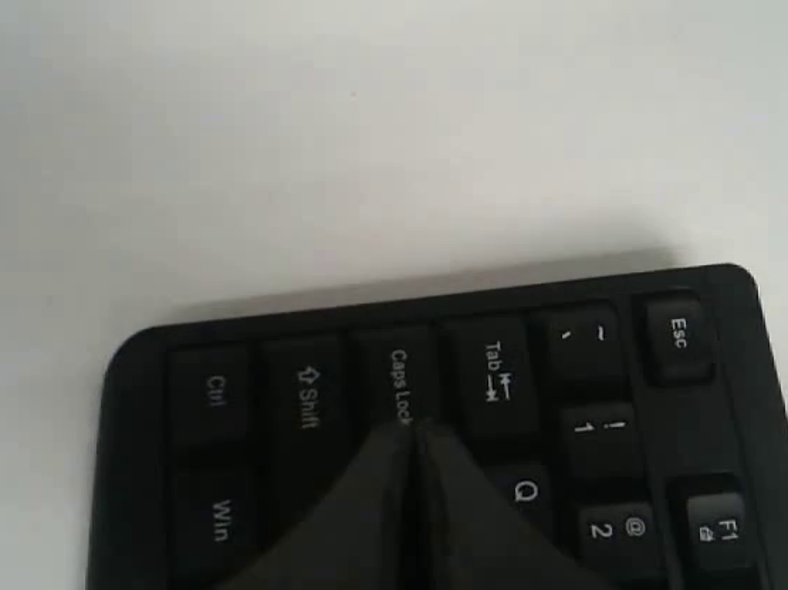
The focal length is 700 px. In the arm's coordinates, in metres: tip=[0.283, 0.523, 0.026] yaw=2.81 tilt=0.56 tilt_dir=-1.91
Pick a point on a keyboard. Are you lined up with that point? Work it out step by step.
Keyboard: pixel (614, 403)
Where the gripper would land: (406, 498)
Offset right in the picture: about 0.039 m
Offset up in the picture: about 0.020 m
Picture right, in the arm's axes = (cos(yaw), sin(yaw)) = (cos(2.81), sin(2.81)) = (-0.946, 0.326)
Picture up, in the arm's axes = (-sin(yaw), cos(yaw)) = (-0.326, -0.946)
Move = offset right * picture right + offset up * picture up = 0.039 * (-0.946, 0.326) + 0.020 * (-0.326, -0.946) = (-0.043, -0.006) m
Target = tip + move = (0.283, 0.523) + (-0.043, -0.006) = (0.240, 0.517) m
Distance to move = sqrt((-0.043)^2 + (-0.006)^2) = 0.043 m
Lined up (within 0.02 m)? 0.043 >= 0.02, so no
